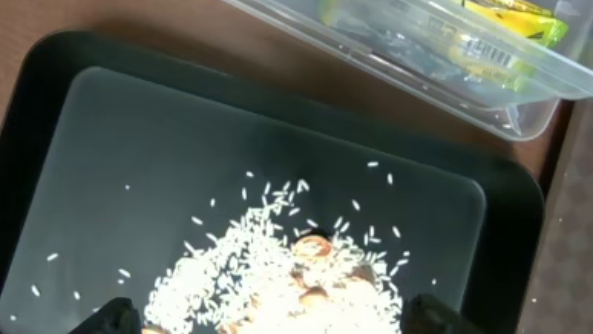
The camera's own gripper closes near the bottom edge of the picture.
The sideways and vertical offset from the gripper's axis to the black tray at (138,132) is 7 centimeters to the left and 4 centimeters down.
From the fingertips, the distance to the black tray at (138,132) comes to 20 centimeters.
